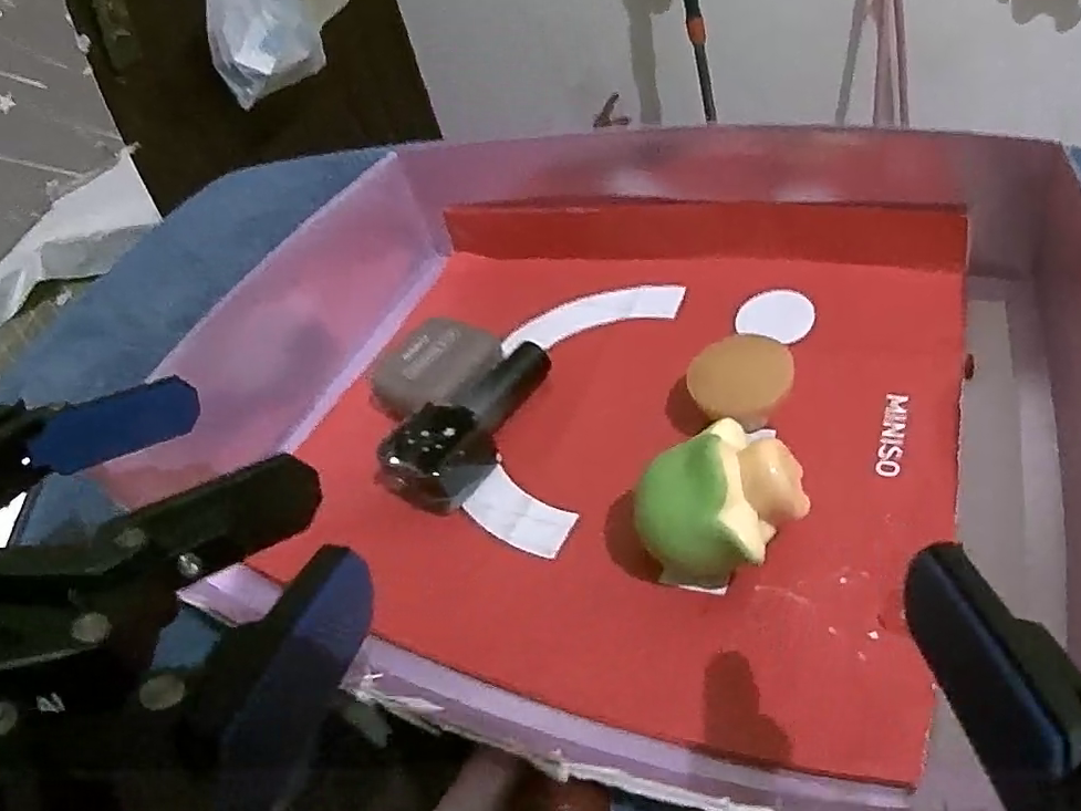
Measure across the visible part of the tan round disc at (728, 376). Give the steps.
True size ~ 3.7 cm
Edges: (688, 367), (788, 391)
Size in the image = sqrt((788 - 688)**2 + (391 - 367)**2) = 103 px
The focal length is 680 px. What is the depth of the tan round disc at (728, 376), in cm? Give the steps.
Distance from the camera = focal length * true size / size in the image = 680 * 3.7 / 103 = 24.4 cm
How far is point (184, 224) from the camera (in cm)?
54.7
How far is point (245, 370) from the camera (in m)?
0.256
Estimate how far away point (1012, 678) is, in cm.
7.1
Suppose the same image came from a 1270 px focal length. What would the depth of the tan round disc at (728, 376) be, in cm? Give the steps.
Distance from the camera = focal length * true size / size in the image = 1270 * 3.7 / 103 = 45.6 cm
